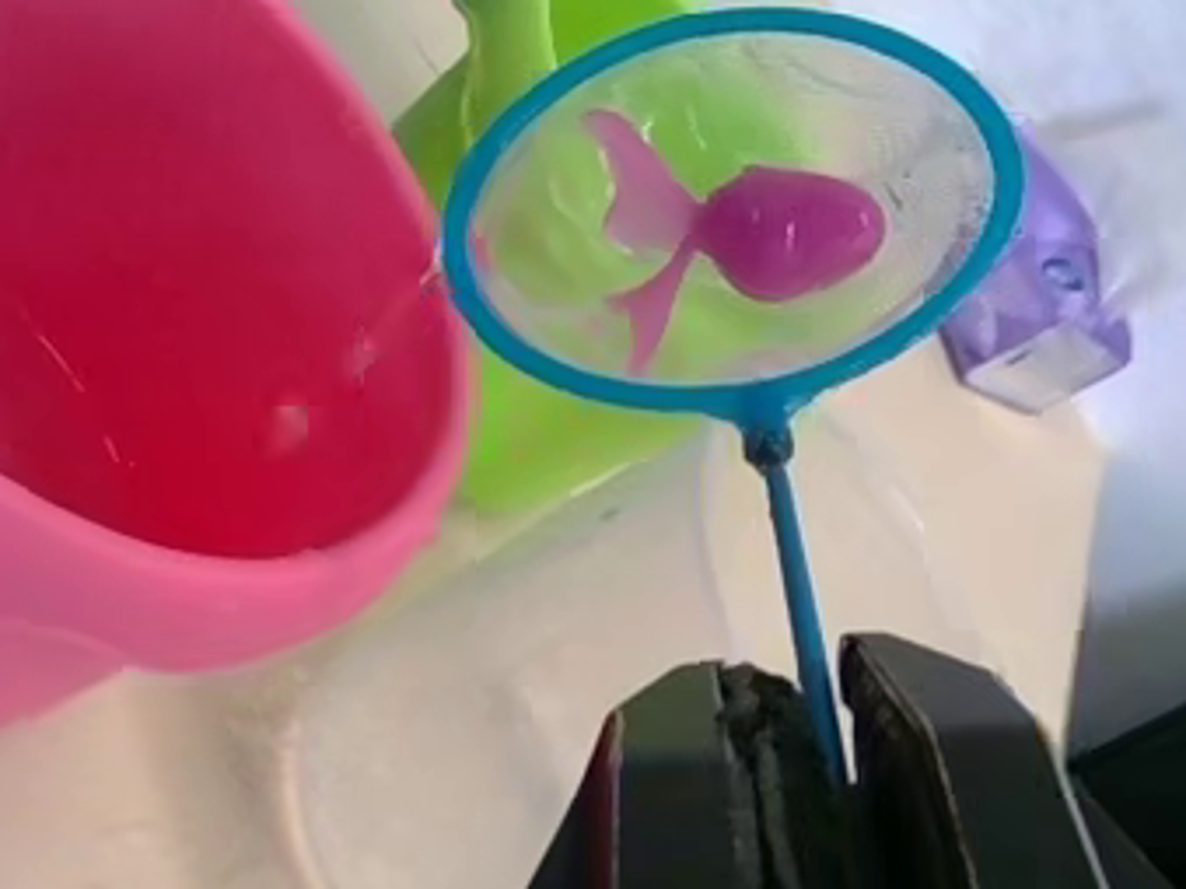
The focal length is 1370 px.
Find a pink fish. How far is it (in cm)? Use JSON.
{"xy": [788, 236], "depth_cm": 17.5}
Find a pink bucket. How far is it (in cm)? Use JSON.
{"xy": [26, 365], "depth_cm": 23.7}
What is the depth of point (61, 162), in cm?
21.8
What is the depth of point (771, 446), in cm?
16.8
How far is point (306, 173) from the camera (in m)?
0.215
